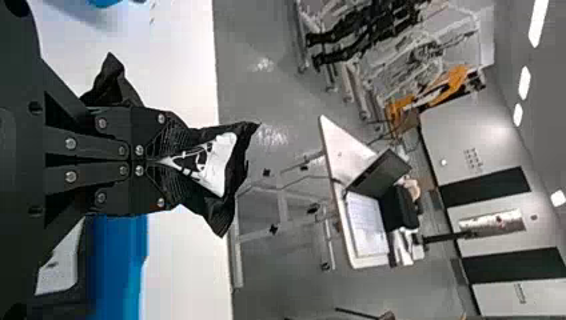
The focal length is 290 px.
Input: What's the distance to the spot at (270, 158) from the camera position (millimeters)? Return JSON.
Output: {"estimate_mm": 2060}
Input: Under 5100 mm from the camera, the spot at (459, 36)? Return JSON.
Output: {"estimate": true}
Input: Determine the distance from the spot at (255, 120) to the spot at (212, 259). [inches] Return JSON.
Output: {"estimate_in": 65.6}
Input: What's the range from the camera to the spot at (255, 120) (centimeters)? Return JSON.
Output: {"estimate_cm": 204.7}
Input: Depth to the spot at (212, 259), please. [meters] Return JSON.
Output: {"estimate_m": 0.439}
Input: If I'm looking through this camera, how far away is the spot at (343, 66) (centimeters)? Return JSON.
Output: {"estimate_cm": 414.3}
